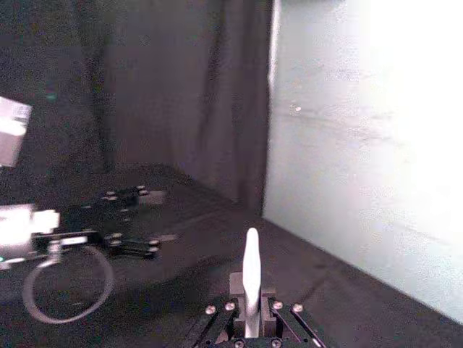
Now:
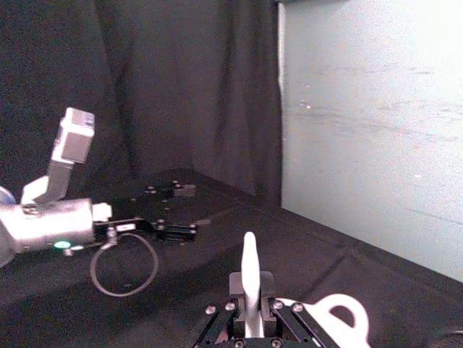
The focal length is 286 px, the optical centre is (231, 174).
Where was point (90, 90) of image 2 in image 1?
[59, 76]
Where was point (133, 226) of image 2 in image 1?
[83, 239]
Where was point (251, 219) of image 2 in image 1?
[227, 228]
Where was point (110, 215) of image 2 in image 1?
[56, 226]
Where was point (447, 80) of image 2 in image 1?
[444, 91]
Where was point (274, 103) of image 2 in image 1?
[262, 102]
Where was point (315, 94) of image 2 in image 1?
[306, 96]
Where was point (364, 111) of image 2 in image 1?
[356, 117]
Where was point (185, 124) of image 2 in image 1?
[166, 119]
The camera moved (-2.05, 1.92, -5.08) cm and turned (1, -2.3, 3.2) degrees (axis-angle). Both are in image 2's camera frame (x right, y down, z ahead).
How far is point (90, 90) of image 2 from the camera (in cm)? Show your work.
Match in image 1: (59, 76)
Lens distortion: small
Corrected for the turn = (59, 76) rotated by (-1, 2.3, -3.2) degrees = (70, 93)
Disparity in x = 70 - 90 = -20 px
Pixels from centre = 70 - 231 = -161 px
Depth = (focal length · move right - pixels from centre · move ahead) / disparity = (286 · (-2.05) - (-161) · (-5.08)) / (-20) = (-586.3 - 817.88) / (-20) = -1404.18 / (-20) = 70.2 cm
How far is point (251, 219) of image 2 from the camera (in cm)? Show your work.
Match in image 1: (227, 228)
Lens distortion: small
Corrected for the turn = (227, 228) rotated by (-1, 2.3, -3.2) degrees = (242, 233)
Disparity in y = 233 - 219 = 14 px
Pixels from centre = 233 - 174 = 59 px
Depth = (focal length · move down - pixels from centre · move ahead) / disparity = (286 · 1.92 - 59 · (-5.08)) / 14 = (549.12 - (-299.72)) / 14 = 848.84 / 14 = 60.6 cm
